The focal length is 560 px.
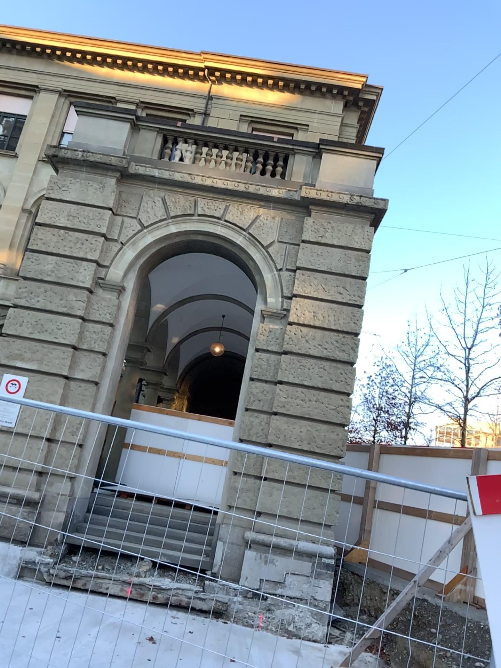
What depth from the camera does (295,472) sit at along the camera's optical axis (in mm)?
2580

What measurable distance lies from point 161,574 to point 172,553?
11cm

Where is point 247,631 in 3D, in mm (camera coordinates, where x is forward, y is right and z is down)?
(2408, -7, 1319)

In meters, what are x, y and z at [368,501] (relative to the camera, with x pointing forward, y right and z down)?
(2.47, 0.53, 0.77)

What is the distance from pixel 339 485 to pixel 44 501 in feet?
5.15

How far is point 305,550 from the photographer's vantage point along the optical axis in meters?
2.48

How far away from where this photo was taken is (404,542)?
237cm

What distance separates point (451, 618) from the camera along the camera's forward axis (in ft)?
7.38

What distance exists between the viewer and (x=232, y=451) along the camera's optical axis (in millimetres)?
2707

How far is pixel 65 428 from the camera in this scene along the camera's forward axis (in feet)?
9.96

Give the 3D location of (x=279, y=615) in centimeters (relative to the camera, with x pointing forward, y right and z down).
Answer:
(246, 13, 128)

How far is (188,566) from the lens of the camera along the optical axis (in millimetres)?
2621

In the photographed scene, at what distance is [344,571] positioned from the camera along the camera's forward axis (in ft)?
7.97

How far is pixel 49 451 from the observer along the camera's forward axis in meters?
3.02
